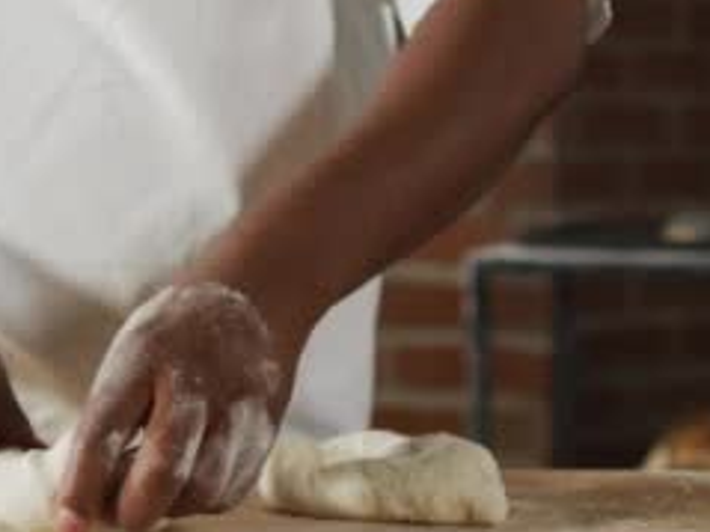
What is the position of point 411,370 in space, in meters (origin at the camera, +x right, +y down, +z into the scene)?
(0.08, 0.16, 2.61)

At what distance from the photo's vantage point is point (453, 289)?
2623mm

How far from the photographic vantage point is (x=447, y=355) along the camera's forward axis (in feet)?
8.59

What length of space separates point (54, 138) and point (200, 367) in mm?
371

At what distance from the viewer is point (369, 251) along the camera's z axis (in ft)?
3.32

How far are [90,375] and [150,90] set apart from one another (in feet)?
0.64

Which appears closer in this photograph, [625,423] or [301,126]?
[301,126]

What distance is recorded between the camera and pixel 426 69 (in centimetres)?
107

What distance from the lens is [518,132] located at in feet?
3.60

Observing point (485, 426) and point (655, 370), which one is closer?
point (485, 426)

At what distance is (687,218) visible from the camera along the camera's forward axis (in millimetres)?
2415

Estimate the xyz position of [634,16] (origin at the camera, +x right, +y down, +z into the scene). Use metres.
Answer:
(0.45, -0.40, 2.88)

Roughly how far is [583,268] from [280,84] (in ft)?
3.48

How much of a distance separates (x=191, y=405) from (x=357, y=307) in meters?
0.47

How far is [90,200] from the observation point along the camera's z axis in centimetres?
114

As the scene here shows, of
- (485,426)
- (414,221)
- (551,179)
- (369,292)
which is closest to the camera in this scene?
(414,221)

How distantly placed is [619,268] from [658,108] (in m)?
0.82

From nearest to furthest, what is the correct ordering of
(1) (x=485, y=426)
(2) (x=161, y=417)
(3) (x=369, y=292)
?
1. (2) (x=161, y=417)
2. (3) (x=369, y=292)
3. (1) (x=485, y=426)

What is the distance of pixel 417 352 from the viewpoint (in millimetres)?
2614

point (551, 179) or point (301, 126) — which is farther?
point (551, 179)

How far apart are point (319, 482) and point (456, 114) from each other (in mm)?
255

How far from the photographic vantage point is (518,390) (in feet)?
8.75

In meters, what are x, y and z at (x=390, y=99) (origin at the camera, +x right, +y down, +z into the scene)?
(0.02, -0.10, 1.06)
